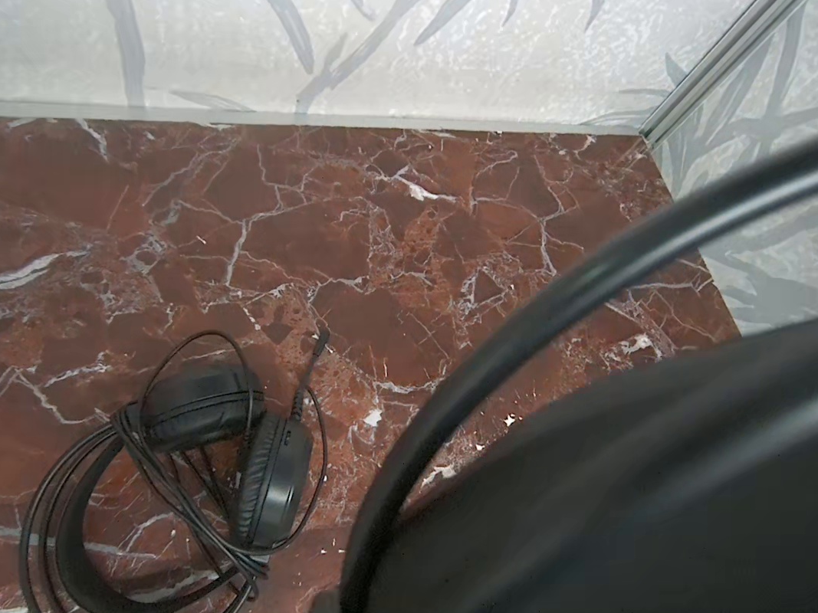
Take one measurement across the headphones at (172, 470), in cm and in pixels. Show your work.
True span ≈ 15.8 cm
Opposite edges: (113, 415), (266, 559)
Apparent span = √((266 - 113)² + (559 - 415)²) = 210 px
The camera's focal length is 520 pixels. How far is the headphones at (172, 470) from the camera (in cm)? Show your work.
Depth = focal length × true span / apparent span = 520 × 15.8 / 210 = 39.1 cm
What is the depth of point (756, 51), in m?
0.732
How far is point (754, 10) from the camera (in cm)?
70.9
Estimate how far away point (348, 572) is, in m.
0.088
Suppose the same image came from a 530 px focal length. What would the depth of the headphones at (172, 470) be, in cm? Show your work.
Depth = focal length × true span / apparent span = 530 × 15.8 / 210 = 39.9 cm
